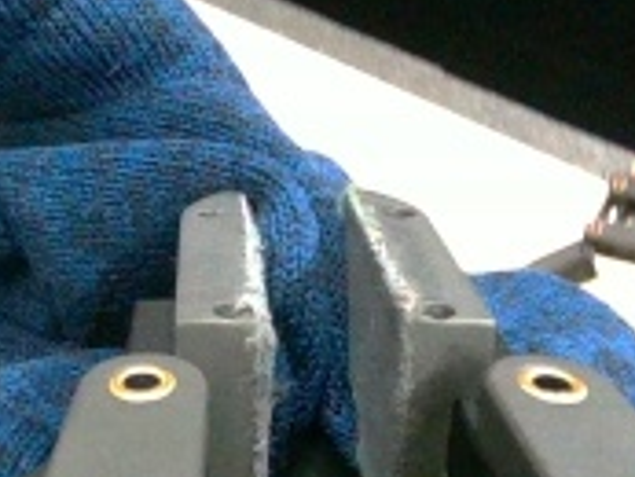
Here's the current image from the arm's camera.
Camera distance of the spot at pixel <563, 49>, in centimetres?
~110.0 centimetres
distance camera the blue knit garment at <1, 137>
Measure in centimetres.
~13.7 centimetres
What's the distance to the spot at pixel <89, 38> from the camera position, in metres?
~0.122 metres
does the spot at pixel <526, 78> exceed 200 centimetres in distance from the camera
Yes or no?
no
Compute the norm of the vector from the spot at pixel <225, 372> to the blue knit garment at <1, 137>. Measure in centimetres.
~7.9 centimetres
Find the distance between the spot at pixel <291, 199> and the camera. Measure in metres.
~0.118 metres
